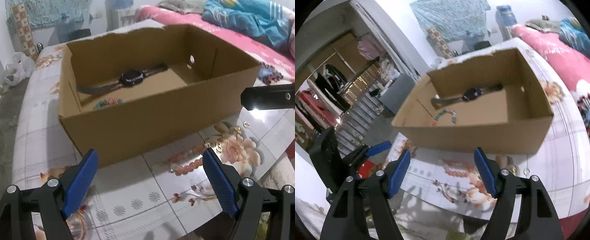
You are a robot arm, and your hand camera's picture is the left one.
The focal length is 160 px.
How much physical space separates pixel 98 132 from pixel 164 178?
11.2cm

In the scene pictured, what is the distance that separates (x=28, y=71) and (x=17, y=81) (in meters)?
0.181

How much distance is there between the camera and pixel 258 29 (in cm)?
51.5

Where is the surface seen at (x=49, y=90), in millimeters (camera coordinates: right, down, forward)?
(-252, -72, 347)

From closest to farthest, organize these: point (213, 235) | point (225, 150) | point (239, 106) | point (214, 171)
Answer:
point (214, 171) → point (213, 235) → point (225, 150) → point (239, 106)

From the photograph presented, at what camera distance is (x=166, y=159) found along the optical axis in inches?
9.09

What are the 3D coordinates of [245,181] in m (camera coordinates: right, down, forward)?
(0.054, 0.035, 0.072)

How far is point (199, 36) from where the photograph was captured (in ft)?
1.045

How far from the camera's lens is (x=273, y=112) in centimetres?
26.8

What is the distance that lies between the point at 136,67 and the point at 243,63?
0.823 feet

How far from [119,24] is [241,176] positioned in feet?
6.909

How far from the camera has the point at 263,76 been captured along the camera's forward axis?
34.6 centimetres

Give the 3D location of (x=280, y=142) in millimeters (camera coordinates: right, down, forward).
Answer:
(258, 49, 230)

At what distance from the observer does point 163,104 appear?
0.567ft

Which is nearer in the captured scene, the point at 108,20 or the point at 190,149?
the point at 190,149

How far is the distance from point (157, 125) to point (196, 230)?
0.483 feet

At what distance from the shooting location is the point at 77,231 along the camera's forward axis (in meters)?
0.154

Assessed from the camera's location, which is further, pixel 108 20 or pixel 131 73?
pixel 108 20

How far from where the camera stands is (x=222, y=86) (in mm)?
194

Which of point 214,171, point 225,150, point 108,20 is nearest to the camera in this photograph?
point 214,171

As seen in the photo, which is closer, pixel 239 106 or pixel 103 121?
pixel 103 121

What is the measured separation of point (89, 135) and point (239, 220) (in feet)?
0.504

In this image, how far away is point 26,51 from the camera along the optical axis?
139.9cm
